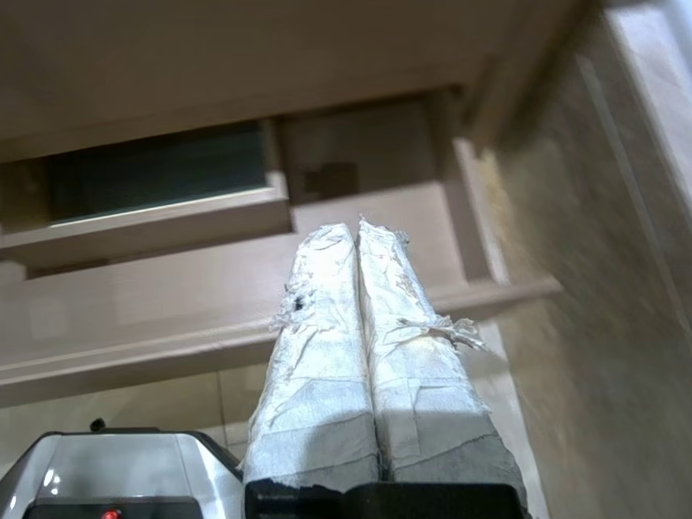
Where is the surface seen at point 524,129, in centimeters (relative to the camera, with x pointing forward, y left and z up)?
(76.3, -26.0, 19.1)

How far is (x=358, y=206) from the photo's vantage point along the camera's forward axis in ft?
2.664

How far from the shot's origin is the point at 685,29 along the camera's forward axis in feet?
1.684

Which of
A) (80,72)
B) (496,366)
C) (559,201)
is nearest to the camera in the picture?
(80,72)

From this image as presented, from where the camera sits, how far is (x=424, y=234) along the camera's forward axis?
80.0cm

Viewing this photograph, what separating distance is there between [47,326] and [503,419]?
819mm

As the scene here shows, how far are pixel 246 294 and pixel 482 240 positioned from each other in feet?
1.162

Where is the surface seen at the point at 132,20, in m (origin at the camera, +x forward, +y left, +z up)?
(0.449, 0.196, 0.219)

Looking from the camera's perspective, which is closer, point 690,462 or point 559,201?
point 690,462

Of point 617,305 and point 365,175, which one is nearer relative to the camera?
point 617,305

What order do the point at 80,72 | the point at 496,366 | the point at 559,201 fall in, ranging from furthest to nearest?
the point at 496,366, the point at 559,201, the point at 80,72

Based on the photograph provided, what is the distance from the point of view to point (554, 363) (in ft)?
2.620

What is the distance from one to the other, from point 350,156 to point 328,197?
0.270 ft

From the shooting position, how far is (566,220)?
2.284 ft

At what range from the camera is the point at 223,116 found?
64.4 centimetres

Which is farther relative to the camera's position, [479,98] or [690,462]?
[479,98]

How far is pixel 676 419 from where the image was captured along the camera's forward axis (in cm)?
54.3

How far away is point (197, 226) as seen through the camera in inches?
28.45

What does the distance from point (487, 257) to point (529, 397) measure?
37.8 cm

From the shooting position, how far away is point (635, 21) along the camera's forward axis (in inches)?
20.94

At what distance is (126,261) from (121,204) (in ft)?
0.398

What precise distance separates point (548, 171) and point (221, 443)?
738 millimetres

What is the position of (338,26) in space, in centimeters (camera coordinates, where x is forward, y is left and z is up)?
(51.8, 0.9, 23.8)
